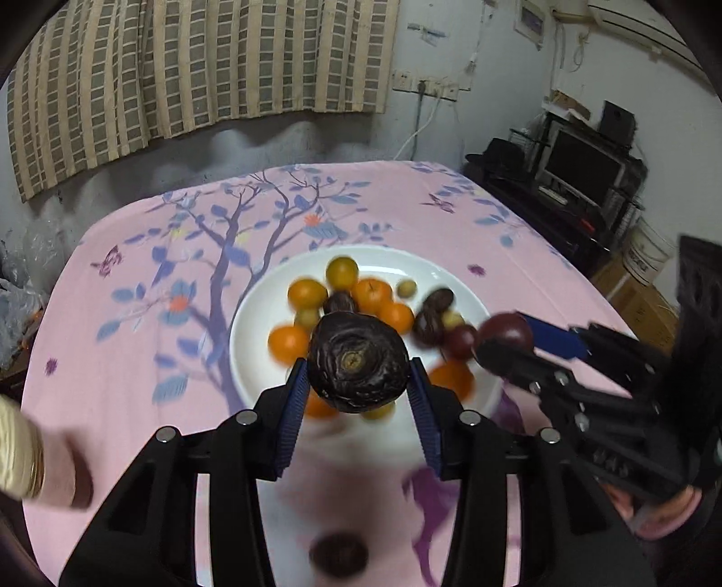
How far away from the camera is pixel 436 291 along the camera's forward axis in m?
0.292

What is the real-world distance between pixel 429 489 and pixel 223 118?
3.312 ft

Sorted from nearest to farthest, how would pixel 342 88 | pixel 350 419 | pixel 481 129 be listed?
pixel 350 419 → pixel 342 88 → pixel 481 129

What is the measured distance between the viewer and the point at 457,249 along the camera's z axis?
406 millimetres

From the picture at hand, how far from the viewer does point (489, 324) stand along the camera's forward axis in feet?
0.460

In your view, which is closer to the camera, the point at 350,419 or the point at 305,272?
the point at 350,419

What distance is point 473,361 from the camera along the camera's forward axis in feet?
0.841

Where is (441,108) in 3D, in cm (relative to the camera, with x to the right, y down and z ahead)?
(37.0, -82.5, 96.7)

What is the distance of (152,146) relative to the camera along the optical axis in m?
0.636

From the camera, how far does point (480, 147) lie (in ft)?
3.775

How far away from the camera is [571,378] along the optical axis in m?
0.094

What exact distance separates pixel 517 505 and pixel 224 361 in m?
0.305

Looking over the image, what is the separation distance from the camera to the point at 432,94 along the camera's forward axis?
2.988 ft

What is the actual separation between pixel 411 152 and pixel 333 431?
1.152m

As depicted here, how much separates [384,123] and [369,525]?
117.6cm

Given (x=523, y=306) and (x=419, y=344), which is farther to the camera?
(x=523, y=306)

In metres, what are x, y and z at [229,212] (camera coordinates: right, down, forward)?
(-0.212, -0.139, 0.409)

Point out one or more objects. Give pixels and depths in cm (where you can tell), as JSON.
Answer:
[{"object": "pink tablecloth", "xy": [135, 343], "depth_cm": 23.3}, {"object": "lidded cup", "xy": [27, 446]}, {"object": "white plate", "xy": [252, 334], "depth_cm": 24.7}, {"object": "dark wrinkled fruit", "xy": [359, 363], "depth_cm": 10.8}]
